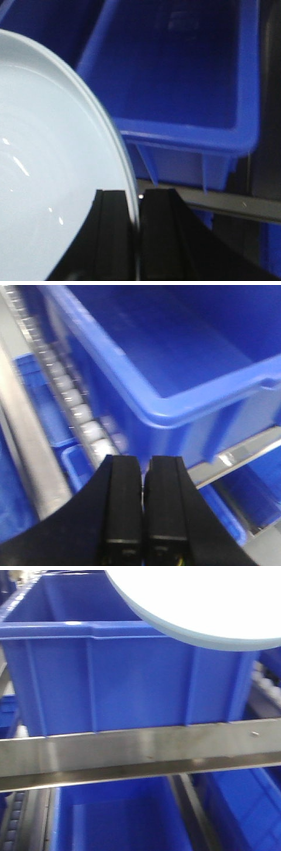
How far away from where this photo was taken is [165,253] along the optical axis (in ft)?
0.261

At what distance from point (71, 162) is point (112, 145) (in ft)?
0.106

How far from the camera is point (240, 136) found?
0.250 meters

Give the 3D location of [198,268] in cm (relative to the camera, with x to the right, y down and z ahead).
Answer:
(1.3, 2.9, 6.8)

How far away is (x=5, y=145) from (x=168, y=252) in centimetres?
10.3

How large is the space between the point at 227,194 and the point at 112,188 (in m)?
0.302

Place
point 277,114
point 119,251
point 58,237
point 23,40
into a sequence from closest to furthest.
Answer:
point 119,251
point 23,40
point 58,237
point 277,114

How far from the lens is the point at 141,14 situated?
58.8 cm

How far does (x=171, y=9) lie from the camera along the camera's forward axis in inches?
23.32

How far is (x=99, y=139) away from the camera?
0.414ft

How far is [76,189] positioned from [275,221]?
0.331 m

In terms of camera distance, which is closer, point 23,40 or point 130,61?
point 23,40

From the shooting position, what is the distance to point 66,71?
0.358 ft

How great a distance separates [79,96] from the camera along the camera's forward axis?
5.02 inches

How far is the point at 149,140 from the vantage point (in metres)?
0.276

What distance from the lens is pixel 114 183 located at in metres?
0.125

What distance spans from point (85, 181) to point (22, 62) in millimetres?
61

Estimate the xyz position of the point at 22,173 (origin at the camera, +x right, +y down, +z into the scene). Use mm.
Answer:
(-58, 16, 143)

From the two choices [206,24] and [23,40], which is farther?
[206,24]

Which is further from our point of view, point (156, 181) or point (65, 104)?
point (156, 181)

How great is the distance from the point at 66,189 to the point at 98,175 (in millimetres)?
19

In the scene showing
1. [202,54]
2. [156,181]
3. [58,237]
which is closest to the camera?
[58,237]

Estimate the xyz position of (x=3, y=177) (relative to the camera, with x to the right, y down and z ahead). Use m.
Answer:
(-0.069, 0.019, 0.147)
